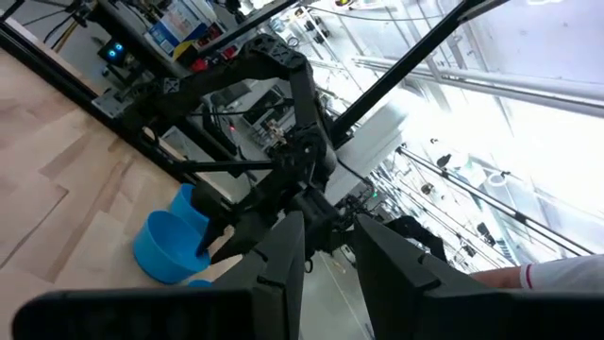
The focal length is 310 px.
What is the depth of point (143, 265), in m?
0.387
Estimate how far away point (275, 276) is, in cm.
6.3
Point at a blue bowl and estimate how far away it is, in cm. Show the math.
Position in the image: (166, 241)
Endpoints: (140, 230), (200, 270)
Apparent size = sqrt((200 - 140)^2 + (270 - 230)^2) = 72 px
True size ≈ 9.5 cm
Distance = focal length * true size / apparent size = 310 * 9.5 / 72 = 40.9 cm
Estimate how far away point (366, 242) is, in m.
0.088
